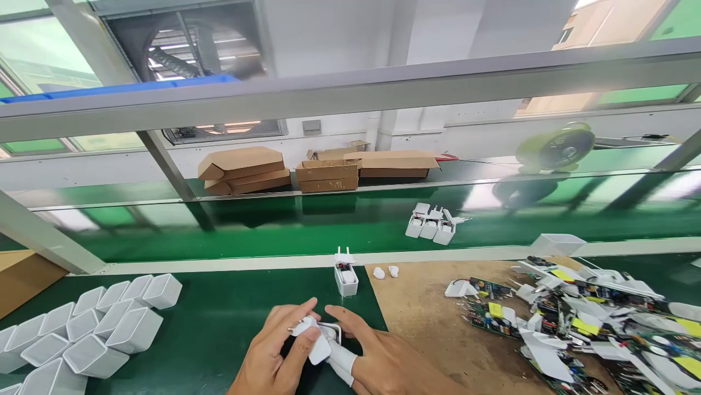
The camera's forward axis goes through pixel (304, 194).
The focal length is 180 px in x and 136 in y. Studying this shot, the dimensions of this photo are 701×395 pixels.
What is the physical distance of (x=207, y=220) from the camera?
96.5cm

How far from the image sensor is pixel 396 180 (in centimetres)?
89.3

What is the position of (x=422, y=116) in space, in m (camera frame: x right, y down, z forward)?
(1.017, -0.900, 1.573)

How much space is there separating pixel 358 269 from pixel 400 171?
2.197 feet

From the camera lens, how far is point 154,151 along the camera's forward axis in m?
0.68

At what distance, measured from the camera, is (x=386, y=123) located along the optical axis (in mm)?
1762

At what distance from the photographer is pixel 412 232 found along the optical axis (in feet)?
1.60

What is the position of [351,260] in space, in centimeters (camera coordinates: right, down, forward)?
(9.0, 16.6, 35.2)

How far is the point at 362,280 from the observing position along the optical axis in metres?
0.38

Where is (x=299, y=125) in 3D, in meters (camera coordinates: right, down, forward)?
(-0.064, -1.000, 1.980)

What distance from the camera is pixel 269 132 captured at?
212.2 centimetres

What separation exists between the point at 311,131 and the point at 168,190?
156.5cm

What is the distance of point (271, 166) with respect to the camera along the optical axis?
79.5 centimetres

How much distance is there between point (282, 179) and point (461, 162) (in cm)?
104.4

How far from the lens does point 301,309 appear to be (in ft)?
0.80
